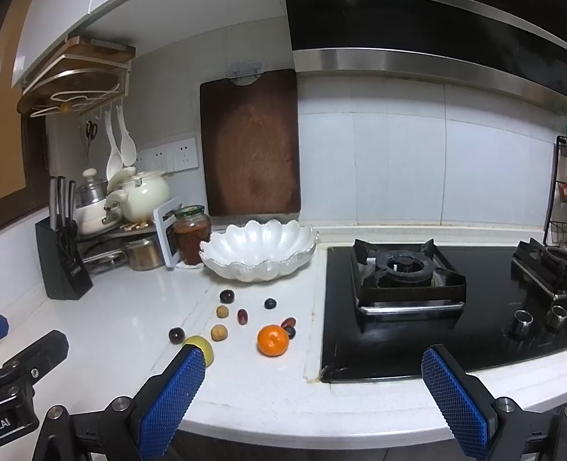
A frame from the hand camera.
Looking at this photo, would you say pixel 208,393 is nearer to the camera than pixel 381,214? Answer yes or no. Yes
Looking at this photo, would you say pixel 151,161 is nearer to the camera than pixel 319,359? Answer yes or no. No
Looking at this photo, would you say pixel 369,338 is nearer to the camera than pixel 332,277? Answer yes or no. Yes
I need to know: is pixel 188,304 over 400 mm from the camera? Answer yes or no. Yes
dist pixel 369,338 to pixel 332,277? About 204 mm
